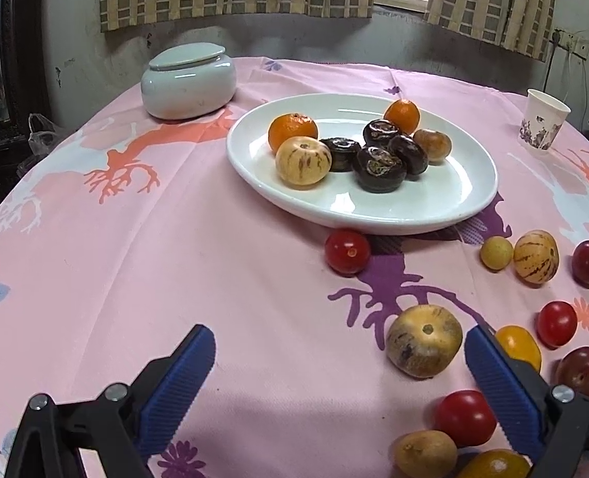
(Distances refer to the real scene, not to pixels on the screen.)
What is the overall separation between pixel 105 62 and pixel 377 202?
48.59 inches

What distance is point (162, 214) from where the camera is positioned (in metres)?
0.24

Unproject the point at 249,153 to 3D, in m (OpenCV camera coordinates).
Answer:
(-0.043, -0.079, 0.286)

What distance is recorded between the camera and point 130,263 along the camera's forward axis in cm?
20.6

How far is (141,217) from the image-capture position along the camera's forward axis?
0.24 metres

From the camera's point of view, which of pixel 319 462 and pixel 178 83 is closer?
pixel 319 462

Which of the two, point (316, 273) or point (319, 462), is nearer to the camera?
point (319, 462)

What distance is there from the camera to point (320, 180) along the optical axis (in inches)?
10.55

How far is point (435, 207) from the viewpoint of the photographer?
24.7 centimetres

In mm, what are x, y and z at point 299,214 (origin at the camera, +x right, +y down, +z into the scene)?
(3, -17, 212)

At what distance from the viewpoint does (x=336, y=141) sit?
10.64 inches

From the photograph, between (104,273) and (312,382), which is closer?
(312,382)

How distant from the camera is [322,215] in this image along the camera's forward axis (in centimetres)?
19.7

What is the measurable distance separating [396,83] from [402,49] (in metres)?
0.57

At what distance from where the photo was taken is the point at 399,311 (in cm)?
18.2

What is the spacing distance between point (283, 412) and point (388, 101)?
0.36 m

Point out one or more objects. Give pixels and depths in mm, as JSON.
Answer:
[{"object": "lidded ceramic jar", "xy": [189, 81], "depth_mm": 346}, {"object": "paper cup", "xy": [545, 120], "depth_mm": 310}]

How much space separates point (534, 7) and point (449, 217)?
1004 millimetres
